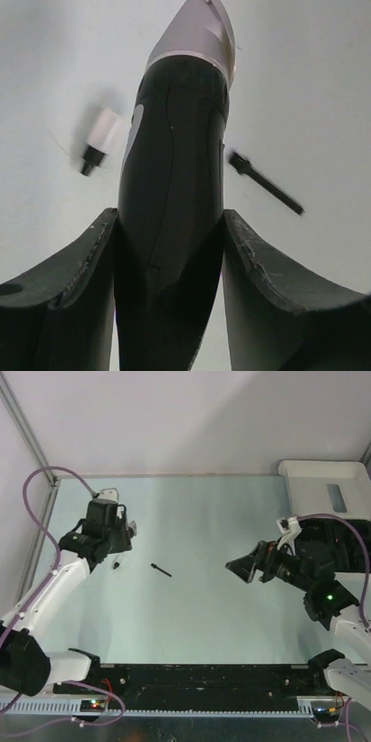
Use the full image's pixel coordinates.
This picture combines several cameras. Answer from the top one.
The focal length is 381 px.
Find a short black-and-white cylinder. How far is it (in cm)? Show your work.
Position in the image: (98, 139)
Edges: (87, 175), (112, 111)
Size in pixels = sqrt((112 - 87)^2 + (175 - 111)^2) = 69 px
Physical size ≈ 5.4 cm
Depth = focal length * physical size / size in pixels = 381 * 5.4 / 69 = 29.8 cm
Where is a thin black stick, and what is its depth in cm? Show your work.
Position in the image: (265, 183)
Edges: (230, 155), (300, 215)
Size in pixels = sqrt((300 - 230)^2 + (215 - 155)^2) = 92 px
Physical size ≈ 8.2 cm
Depth = focal length * physical size / size in pixels = 381 * 8.2 / 92 = 34.0 cm
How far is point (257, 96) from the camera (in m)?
0.321
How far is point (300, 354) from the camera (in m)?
0.056
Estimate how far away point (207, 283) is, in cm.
12.6
